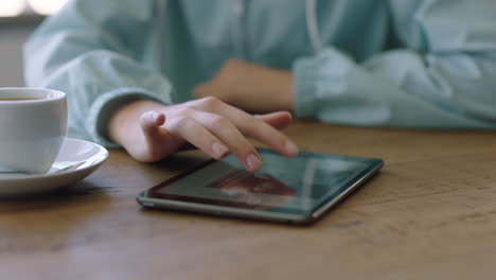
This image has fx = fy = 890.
- What's the camera depth reading for the tablet in inches? Digits only.
= 28.9
- Which of these two is further from the camera: the spot at (372, 233), the spot at (249, 121)?
= spot at (249, 121)
- Seen from the camera, which is farther off, the spot at (253, 219) or the spot at (405, 127)?
= spot at (405, 127)
